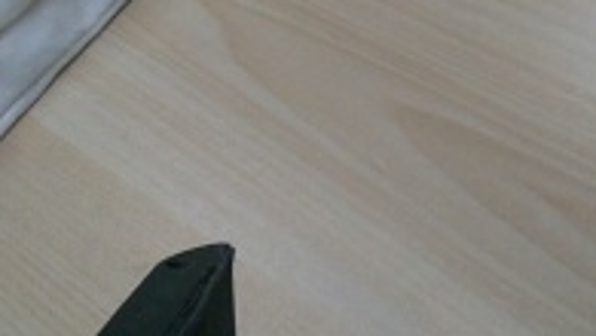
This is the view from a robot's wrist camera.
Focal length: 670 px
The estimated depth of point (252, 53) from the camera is 0.22 metres.
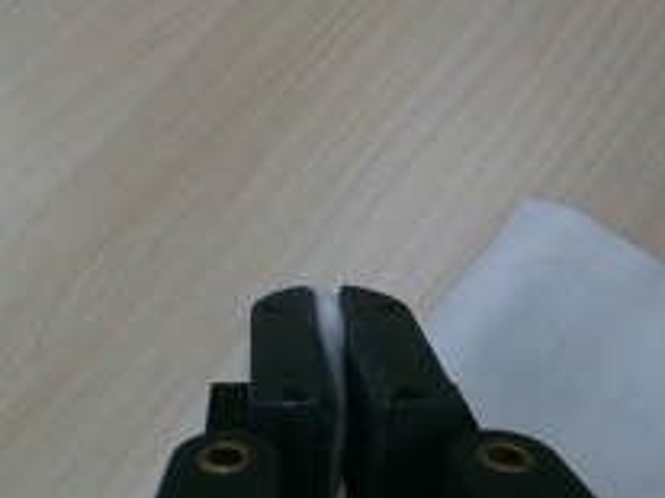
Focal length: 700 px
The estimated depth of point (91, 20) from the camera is 0.34 metres.
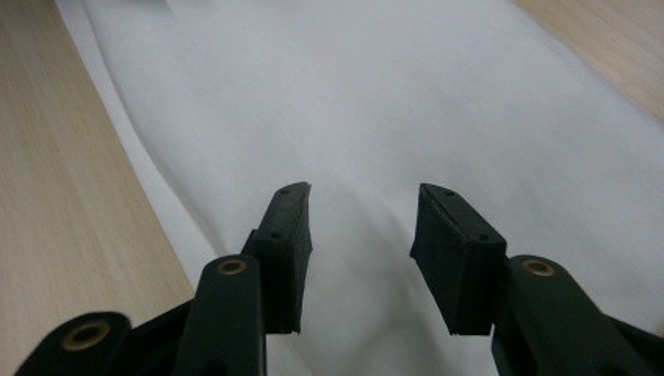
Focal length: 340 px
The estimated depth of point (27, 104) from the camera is 0.16 metres.
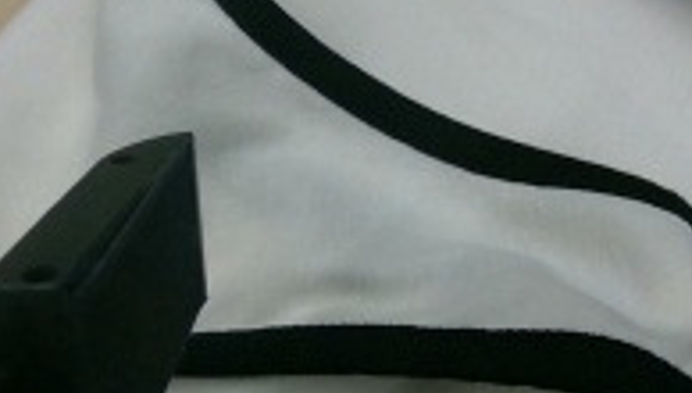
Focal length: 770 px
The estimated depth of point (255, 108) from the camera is 0.16 metres.
